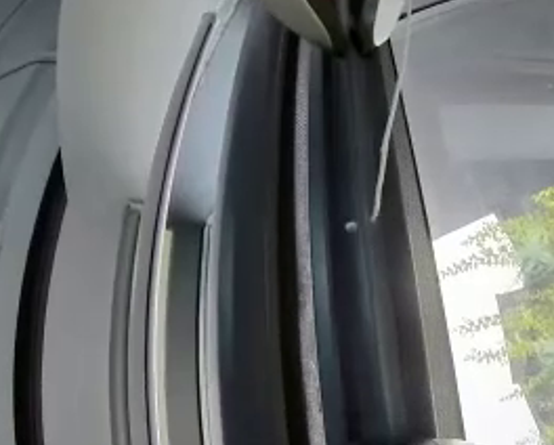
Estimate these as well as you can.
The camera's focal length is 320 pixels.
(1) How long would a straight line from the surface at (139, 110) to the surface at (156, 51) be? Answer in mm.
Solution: The distance is about 135 mm.
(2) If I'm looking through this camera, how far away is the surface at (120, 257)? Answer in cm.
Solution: Estimated at 81 cm.
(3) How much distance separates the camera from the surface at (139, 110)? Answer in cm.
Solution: Depth: 60 cm.
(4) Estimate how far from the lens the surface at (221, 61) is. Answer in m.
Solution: The depth is 0.47 m.
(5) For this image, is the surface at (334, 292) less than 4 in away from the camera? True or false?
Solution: False
